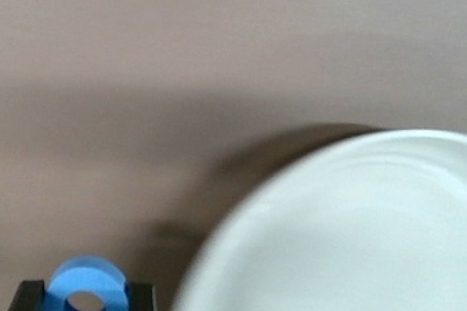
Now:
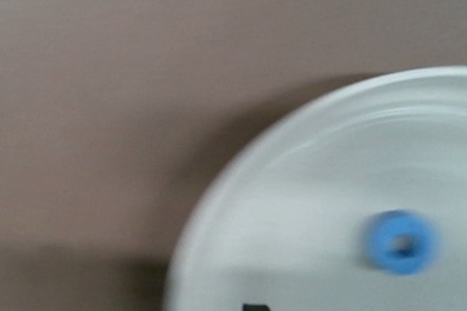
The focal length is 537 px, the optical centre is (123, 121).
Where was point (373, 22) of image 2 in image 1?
[360, 78]
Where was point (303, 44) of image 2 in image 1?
[301, 93]
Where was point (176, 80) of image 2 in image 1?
[186, 119]
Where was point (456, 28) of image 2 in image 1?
[422, 88]
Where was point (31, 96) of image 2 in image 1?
[39, 126]
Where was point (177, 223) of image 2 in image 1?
[174, 254]
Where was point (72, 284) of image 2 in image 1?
out of view
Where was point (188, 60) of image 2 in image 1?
[199, 100]
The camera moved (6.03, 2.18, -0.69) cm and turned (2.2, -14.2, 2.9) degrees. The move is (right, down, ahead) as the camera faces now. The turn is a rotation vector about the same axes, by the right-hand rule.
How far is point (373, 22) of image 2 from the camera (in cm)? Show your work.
In image 1: (360, 78)
Lens distortion: small
Corrected for the turn = (360, 78) rotated by (-2.2, 14.2, -2.9) degrees = (539, 76)
Disparity in x = 539 - 373 = 166 px
Pixels from centre = 539 - 123 = 416 px
Depth = (focal length * move right - pixels from centre * move ahead) / disparity = (537 * 6.03 - 416 * (-0.69)) / 166 = (3238.11 - (-287.04)) / 166 = 3525.15 / 166 = 21.2 cm
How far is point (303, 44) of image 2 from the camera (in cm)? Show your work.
In image 1: (301, 93)
Lens distortion: small
Corrected for the turn = (301, 93) rotated by (-2.2, 14.2, -2.9) degrees = (464, 98)
Disparity in x = 464 - 303 = 161 px
Pixels from centre = 464 - 123 = 341 px
Depth = (focal length * move right - pixels from centre * move ahead) / disparity = (537 * 6.03 - 341 * (-0.69)) / 161 = (3238.11 - (-235.29)) / 161 = 3473.4 / 161 = 21.6 cm
